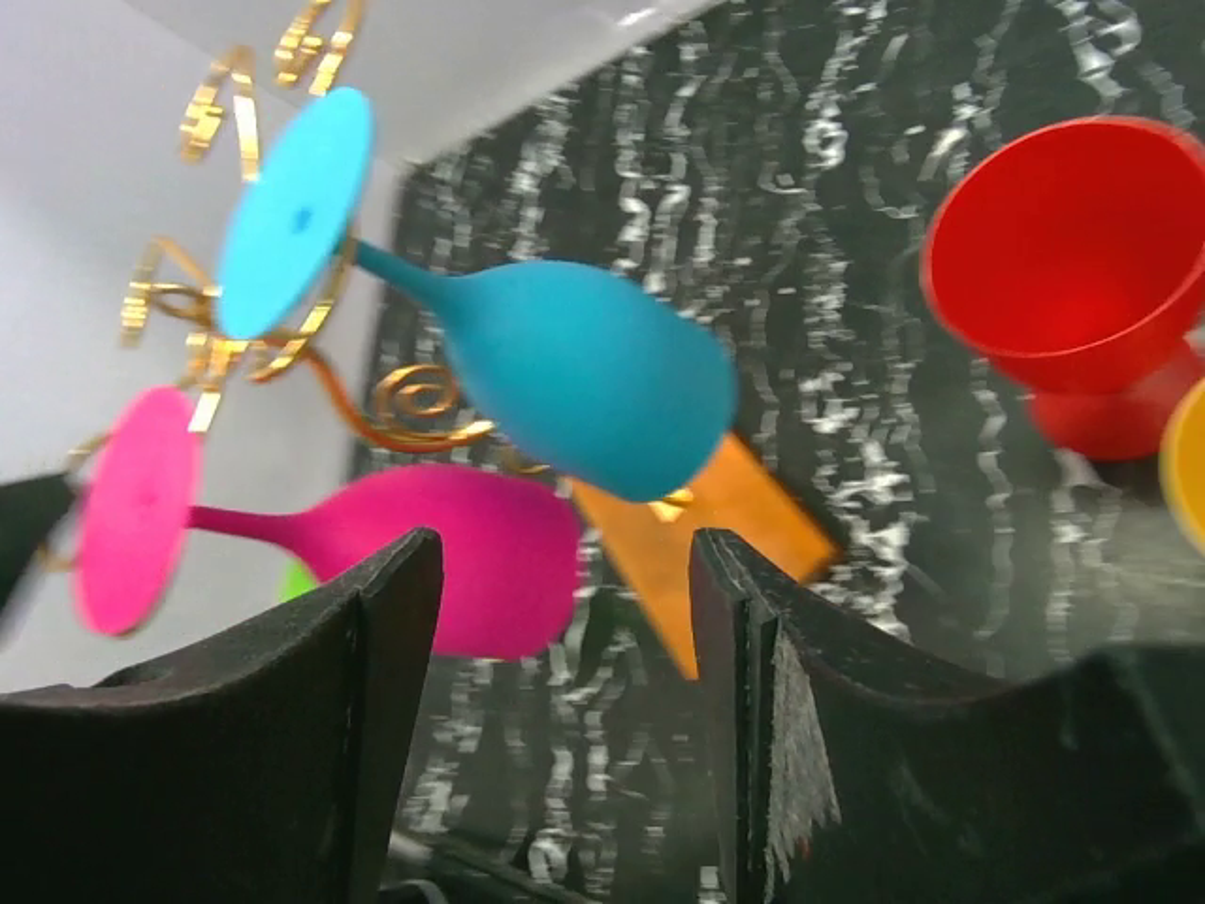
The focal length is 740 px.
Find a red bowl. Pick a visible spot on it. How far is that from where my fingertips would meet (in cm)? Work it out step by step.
Where the fingertips would meet: pixel (563, 542), depth: about 14.9 cm
Red bowl: pixel (1064, 253), depth: about 28.4 cm
Ahead = object depth - fingertip depth = 28.4 - 14.9 = 13.5 cm
Right of the fingertips: about 18.7 cm
Down from the fingertips: about -9.6 cm
Straight-line distance = sqrt(ahead^2 + right^2 + down^2) = sqrt(13.5^2 + 18.7^2 + (-9.6)^2) = 25.0 cm
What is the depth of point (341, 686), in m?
0.088
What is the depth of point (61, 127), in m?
0.672
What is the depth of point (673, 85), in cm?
63.1
